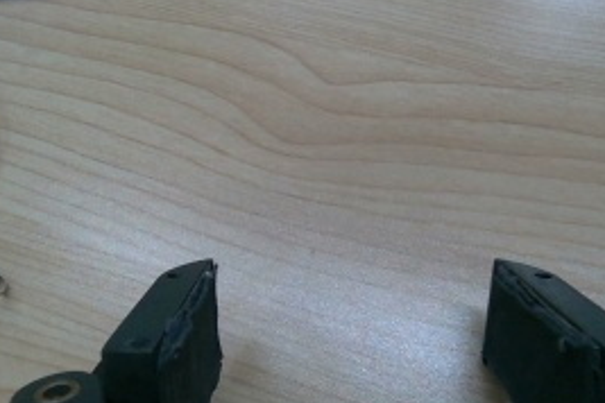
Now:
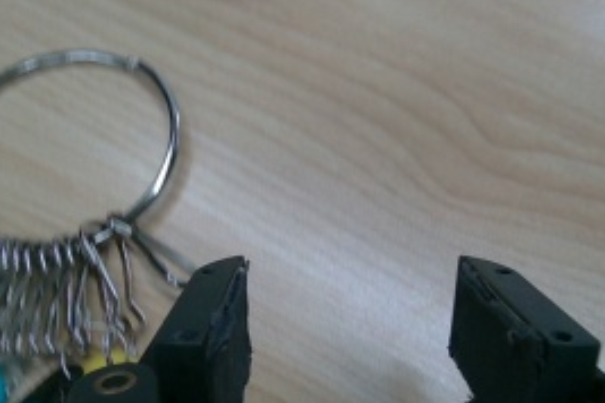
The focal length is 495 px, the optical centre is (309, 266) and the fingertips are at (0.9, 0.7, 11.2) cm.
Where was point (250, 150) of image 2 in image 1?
[63, 139]
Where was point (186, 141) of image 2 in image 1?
out of view
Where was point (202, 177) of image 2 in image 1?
[9, 176]
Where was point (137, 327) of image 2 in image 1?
out of view
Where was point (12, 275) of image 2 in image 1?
out of view
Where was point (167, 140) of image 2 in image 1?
out of view
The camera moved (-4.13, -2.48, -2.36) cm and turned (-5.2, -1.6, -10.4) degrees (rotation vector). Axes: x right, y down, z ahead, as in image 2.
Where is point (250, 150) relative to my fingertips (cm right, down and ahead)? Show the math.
In image 1: (63, 139)
Lens distortion: small
Corrected for the turn = (63, 139) rotated by (5.2, 1.6, 10.4) degrees = (104, 50)
Parallax in x = 104 - 250 = -146 px
Pixels from centre = 104 - 309 = -205 px
Depth = (focal length · move right - pixels from centre · move ahead) / parallax = (495 · (-4.13) - (-205) · (-2.36)) / (-146) = (-2044.35 - 483.8) / (-146) = -2528.15 / (-146) = 17.3 cm
Right of the camera = (x - centre x) · depth / focal length = (250 - 309) · 17.3 / 495 = -2.1 cm
Down from the camera = (y - centre y) · depth / focal length = (150 - 266) · 17.3 / 495 = -4.1 cm
From the fingertips = (right, down, depth) - fingertips = (-2.1, -4.1, 17.3) - (0.9, 0.7, 11.2) = (-3.0, -4.8, 6.1) cm
Between the fingers? no
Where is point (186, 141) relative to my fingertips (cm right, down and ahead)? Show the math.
In image 1: out of view, so can't triangulate
Depth ≈ 17.4 cm
Right of the camera = (x - centre x) · depth / focal length = (186 - 309) · 17.4 / 495 = -4.3 cm
Down from the camera = (y - centre y) · depth / focal length = (141 - 266) · 17.4 / 495 = -4.4 cm
From the fingertips = (right, down, depth) - fingertips = (-4.3, -4.4, 17.4) - (0.9, 0.7, 11.2) = (-5.2, -5.1, 6.2) cm
Between the fingers? no
